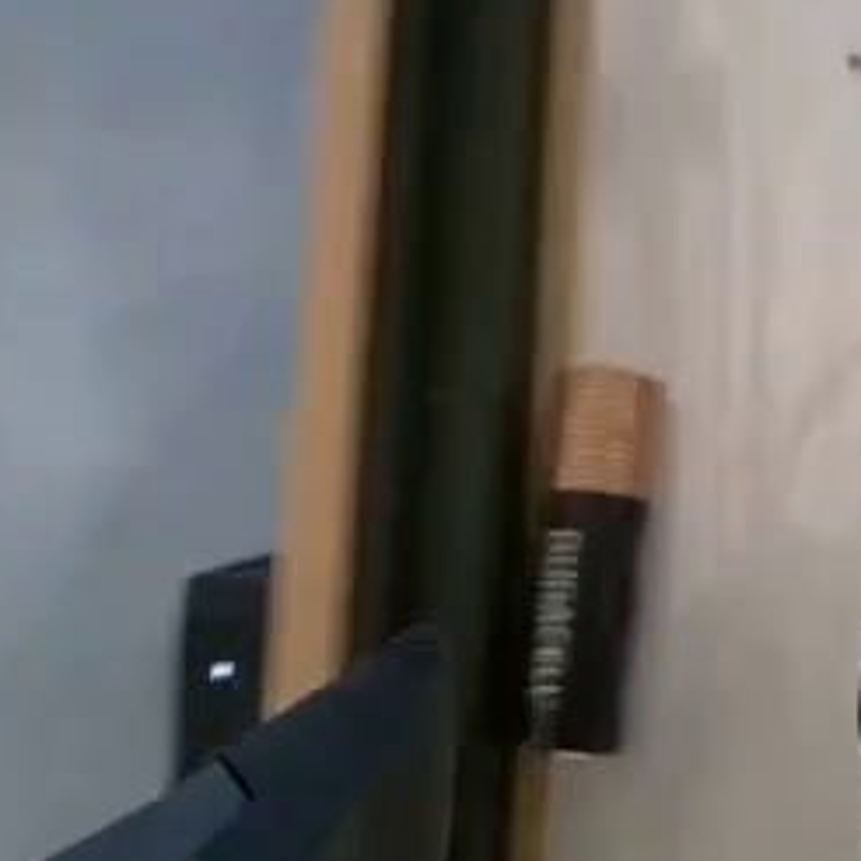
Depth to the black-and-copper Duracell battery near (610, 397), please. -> approx. 14.3 cm
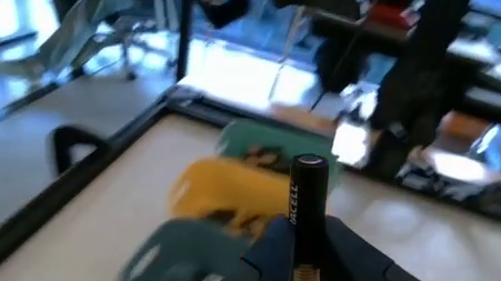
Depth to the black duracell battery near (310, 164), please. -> approx. 9.5 cm
